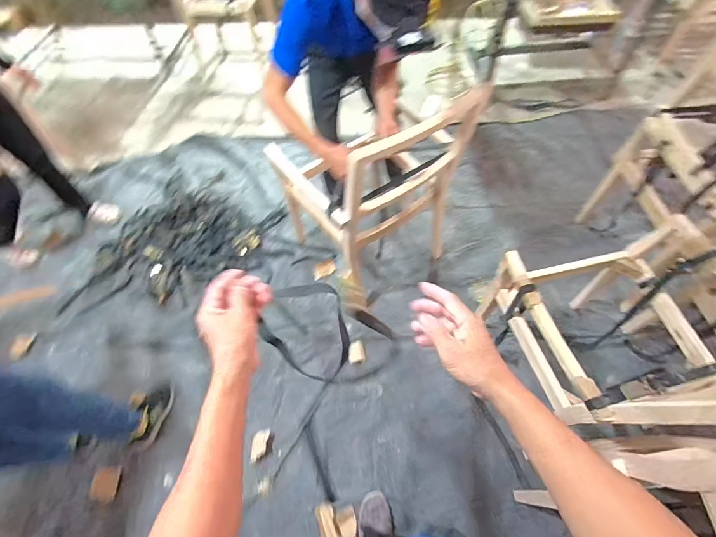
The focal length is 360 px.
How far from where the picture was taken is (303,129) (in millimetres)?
1099

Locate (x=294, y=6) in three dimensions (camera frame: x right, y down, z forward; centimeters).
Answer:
(-16.3, -67.8, 94.0)

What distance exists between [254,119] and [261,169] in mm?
535

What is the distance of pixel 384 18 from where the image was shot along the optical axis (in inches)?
31.33

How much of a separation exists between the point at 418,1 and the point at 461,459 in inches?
54.73

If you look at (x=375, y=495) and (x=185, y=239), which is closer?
(x=375, y=495)

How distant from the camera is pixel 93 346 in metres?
1.555

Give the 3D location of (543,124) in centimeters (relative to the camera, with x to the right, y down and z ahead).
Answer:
(103.4, -80.7, 202.8)

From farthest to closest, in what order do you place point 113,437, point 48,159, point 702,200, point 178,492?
point 48,159, point 113,437, point 702,200, point 178,492

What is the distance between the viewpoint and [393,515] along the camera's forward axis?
4.016 feet

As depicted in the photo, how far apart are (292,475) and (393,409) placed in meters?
0.437

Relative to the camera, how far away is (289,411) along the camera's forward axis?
143.6 centimetres

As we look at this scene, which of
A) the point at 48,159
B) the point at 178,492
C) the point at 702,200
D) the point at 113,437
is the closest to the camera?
the point at 178,492

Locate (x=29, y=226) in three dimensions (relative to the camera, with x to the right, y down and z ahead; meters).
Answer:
(-1.558, -0.197, 1.722)

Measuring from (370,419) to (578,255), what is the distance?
1.317 meters

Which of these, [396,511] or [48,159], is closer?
[396,511]

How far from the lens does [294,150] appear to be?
1525mm

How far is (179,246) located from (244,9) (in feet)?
5.440

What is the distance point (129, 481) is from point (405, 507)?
3.259 ft

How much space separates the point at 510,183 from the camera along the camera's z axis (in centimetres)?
211.5

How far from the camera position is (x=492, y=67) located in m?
2.125

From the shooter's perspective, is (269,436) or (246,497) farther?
(269,436)

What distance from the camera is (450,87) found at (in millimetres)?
2547
